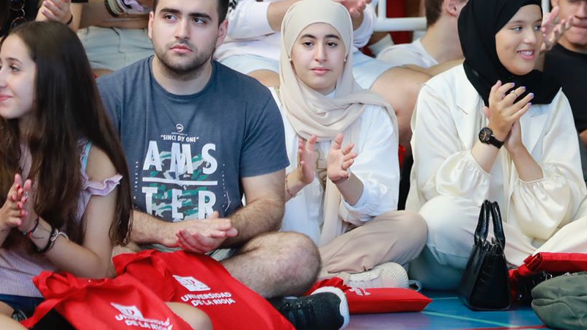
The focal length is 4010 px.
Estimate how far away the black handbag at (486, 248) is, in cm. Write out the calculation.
Opposite edges: (484, 201), (484, 310)
True size ~ 31.0 cm
Apparent size = 310 - 201 = 109 px
Distance from the camera = focal length * true size / apparent size = 4010 * 31.0 / 109 = 1140.5 cm
